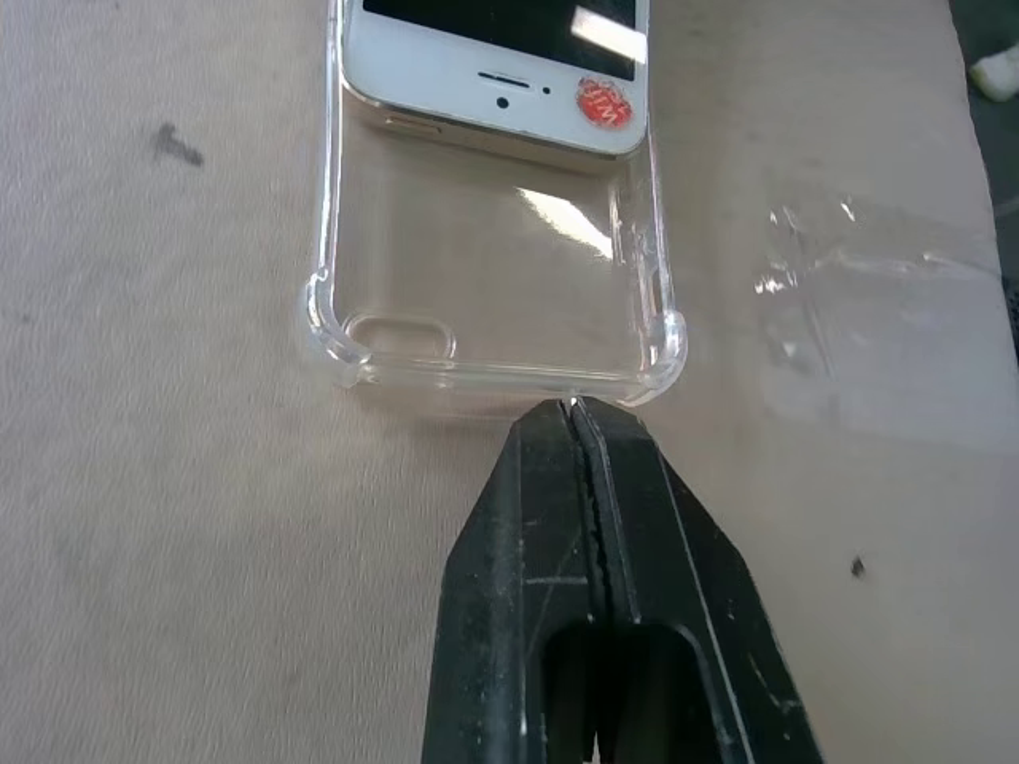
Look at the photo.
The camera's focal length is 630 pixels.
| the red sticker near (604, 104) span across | 0.5 inches |
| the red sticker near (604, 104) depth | 4.8 inches |
